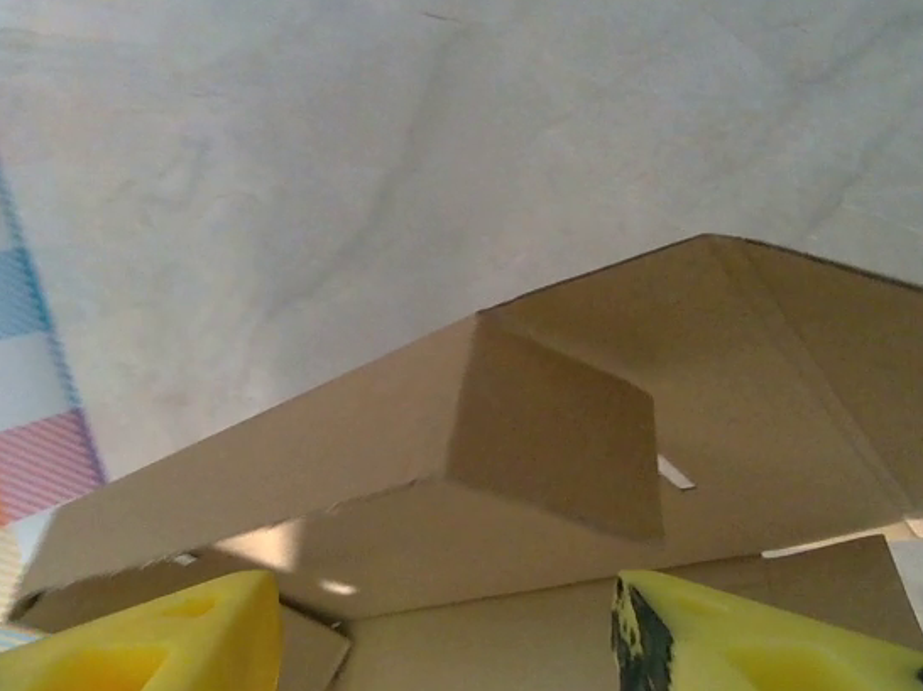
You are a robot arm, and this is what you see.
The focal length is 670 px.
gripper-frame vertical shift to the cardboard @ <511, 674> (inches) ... 6 down
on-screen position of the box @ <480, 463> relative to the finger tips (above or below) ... above
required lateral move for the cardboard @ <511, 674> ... right
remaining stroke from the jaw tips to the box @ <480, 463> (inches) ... 1
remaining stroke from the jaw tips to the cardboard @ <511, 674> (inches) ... 4
